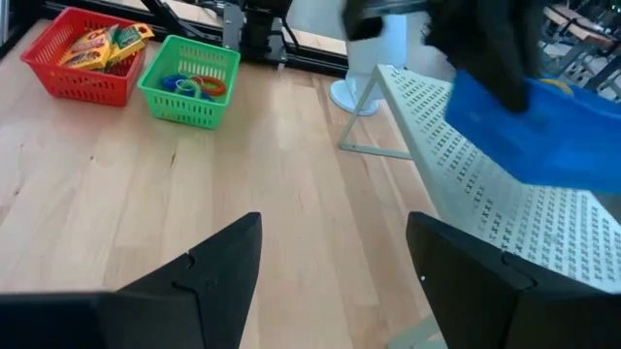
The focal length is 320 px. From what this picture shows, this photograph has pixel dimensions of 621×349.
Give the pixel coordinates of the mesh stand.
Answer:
[466,174]

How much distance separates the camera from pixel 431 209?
49.3cm

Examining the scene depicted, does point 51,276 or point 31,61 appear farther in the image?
point 31,61

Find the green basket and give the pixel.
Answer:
(189, 78)

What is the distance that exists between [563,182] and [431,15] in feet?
0.46

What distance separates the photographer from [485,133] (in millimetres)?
224

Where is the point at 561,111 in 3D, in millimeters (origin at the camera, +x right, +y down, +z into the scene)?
(143, -35, 177)

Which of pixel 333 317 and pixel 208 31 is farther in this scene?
pixel 208 31

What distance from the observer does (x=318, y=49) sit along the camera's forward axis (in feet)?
2.30

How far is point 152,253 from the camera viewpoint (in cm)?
31.8

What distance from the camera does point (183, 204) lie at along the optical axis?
1.200 ft

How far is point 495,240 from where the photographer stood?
0.848ft

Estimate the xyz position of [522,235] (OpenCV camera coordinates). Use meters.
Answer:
(0.187, 0.055, 0.274)

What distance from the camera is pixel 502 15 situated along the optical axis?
18.5 centimetres

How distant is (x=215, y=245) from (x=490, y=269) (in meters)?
0.06

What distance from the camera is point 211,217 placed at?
365mm

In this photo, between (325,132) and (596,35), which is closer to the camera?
(325,132)

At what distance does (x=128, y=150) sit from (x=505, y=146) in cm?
40.1

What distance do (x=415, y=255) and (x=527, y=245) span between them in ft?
0.75
